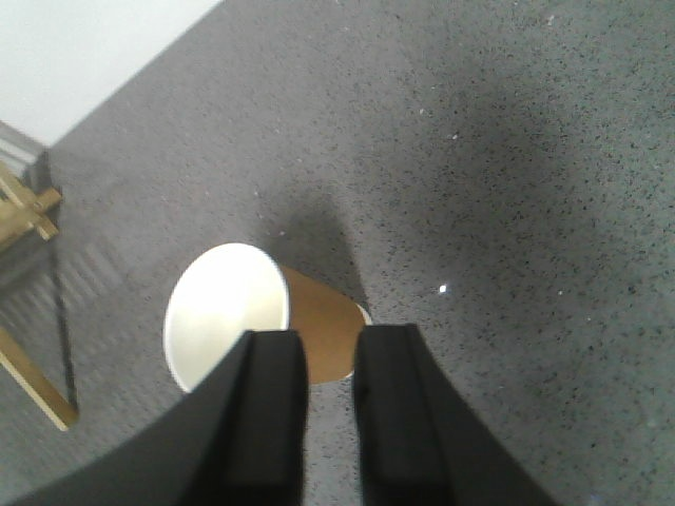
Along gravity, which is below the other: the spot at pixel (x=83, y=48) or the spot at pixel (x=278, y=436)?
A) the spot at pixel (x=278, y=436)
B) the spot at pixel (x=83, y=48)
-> B
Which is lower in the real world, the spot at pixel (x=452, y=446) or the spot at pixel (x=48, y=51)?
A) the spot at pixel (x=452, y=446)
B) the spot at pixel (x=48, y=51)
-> B
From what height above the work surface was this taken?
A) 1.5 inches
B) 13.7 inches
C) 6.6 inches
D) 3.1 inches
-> B
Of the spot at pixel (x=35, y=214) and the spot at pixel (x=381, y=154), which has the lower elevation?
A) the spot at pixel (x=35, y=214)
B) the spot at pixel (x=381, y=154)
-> B
